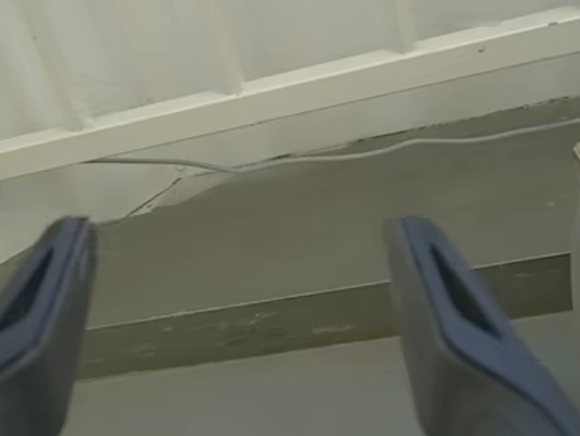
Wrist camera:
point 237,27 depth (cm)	101
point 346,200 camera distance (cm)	92
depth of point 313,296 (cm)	78
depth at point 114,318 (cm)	83
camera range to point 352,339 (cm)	80
